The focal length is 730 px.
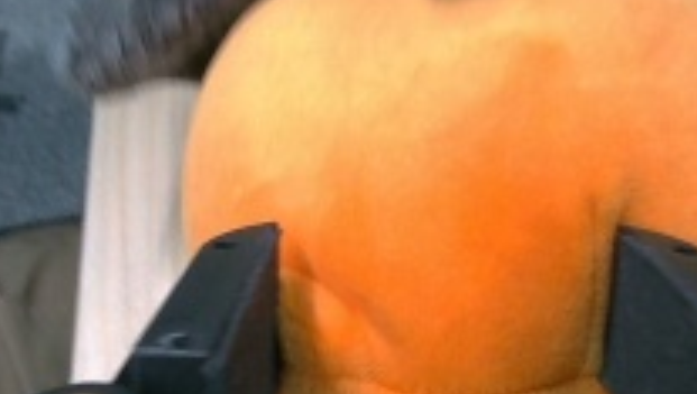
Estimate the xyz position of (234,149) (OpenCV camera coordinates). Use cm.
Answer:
(-1.5, -0.6, 9.9)

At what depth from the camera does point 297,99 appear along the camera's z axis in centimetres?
9.5

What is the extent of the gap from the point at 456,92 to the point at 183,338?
0.043 meters

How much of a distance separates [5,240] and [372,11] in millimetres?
310

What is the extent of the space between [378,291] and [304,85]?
2.8 centimetres

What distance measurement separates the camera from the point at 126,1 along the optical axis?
0.158 m

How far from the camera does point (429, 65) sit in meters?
0.090

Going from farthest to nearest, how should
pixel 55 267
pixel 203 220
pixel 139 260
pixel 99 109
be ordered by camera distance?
pixel 55 267
pixel 99 109
pixel 139 260
pixel 203 220

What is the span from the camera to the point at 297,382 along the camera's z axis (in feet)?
0.305

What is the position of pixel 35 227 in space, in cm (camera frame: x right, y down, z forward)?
(-15.6, 1.5, 36.9)

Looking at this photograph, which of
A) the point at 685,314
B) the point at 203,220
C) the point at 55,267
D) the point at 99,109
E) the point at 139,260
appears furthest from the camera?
the point at 55,267

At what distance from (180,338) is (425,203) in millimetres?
33

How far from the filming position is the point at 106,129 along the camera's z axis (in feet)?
0.818

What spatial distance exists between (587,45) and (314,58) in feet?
0.112

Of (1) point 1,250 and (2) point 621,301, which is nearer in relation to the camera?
(2) point 621,301

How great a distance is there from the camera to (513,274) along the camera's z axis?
0.087 m

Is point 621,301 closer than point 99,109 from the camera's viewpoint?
Yes

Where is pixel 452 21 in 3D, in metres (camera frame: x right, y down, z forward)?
(0.013, -0.022, 0.092)

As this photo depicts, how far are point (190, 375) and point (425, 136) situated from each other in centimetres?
4.0

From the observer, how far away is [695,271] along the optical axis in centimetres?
7.8

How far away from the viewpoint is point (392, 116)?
0.090 metres

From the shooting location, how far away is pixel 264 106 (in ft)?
0.319
